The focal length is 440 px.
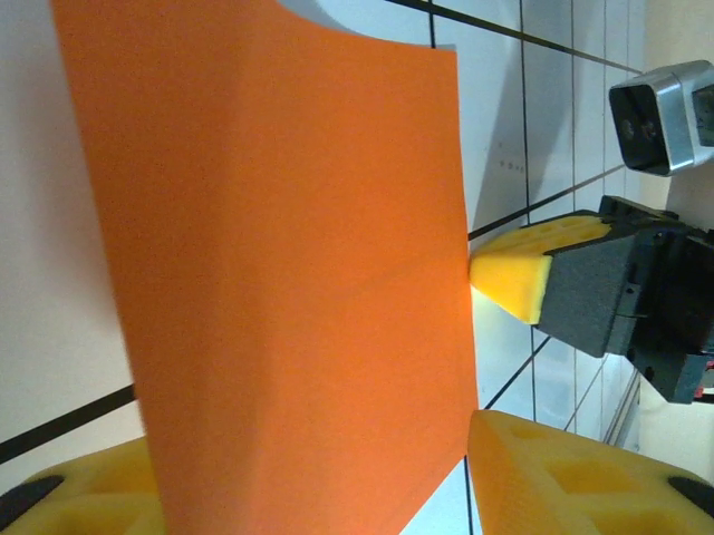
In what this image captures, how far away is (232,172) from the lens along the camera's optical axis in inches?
4.28

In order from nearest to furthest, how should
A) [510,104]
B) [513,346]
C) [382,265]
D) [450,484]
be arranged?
[382,265], [450,484], [510,104], [513,346]

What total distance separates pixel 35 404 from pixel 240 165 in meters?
0.067

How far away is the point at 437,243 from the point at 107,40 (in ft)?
0.463

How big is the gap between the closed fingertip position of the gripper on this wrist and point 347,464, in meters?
0.071

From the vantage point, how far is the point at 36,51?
3.23 inches

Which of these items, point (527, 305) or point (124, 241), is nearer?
point (124, 241)

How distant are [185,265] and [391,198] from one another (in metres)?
0.088

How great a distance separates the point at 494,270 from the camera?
20.6cm

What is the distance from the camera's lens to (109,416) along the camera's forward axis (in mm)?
96

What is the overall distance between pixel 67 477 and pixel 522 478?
2.66 inches

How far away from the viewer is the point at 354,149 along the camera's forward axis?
0.483ft

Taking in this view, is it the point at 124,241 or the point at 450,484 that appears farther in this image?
the point at 450,484

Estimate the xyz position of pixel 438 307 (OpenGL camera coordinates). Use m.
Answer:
(0.038, -0.017, -0.199)

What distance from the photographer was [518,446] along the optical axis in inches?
2.88

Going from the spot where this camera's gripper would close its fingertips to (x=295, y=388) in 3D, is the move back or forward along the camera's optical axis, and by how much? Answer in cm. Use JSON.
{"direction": "forward", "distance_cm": 3.6}

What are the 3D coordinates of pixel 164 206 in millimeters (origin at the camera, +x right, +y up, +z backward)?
(-41, 14, -95)

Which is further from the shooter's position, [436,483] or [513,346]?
[513,346]

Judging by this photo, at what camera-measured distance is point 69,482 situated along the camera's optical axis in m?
0.063

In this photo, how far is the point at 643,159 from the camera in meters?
0.204

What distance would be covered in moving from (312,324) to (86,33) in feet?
0.295

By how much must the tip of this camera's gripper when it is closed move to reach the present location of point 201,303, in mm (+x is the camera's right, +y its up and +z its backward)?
(-37, 26, -9)

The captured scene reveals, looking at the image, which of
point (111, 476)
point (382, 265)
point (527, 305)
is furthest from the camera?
point (527, 305)

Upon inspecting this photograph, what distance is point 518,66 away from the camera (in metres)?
0.249

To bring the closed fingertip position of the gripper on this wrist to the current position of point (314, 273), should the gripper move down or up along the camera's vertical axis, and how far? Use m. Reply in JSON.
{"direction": "up", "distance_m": 0.033}

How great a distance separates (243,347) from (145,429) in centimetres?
2.9

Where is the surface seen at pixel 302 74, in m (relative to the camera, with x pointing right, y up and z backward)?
(-0.015, 0.057, -0.128)
